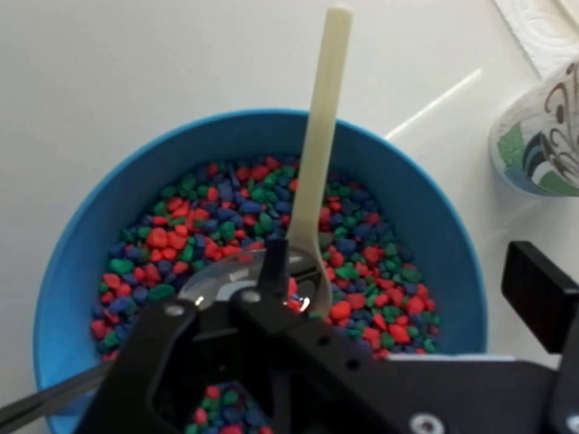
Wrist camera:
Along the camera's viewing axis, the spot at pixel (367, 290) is 209 mm out.
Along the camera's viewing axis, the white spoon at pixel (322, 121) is 157 mm out.
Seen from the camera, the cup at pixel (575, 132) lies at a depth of 175 mm.
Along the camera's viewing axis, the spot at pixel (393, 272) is 211 mm out.
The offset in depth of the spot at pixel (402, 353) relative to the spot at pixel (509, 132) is -31 mm.
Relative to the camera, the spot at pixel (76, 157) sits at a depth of 233 mm.
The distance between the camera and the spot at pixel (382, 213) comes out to 212 mm.
